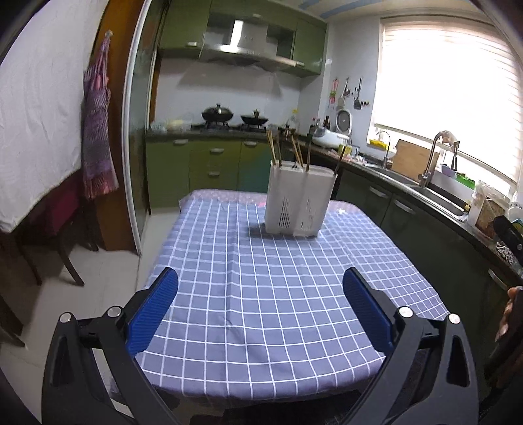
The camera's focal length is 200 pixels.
(1) To pick up the white utensil holder, how wide is it across, in inches?
Solution: Around 5.6 inches across.
(2) How far do you reckon the white utensil holder @ (298,195) is from the blue checked cloth @ (260,322), in inches?
Solution: Approximately 10.7 inches.
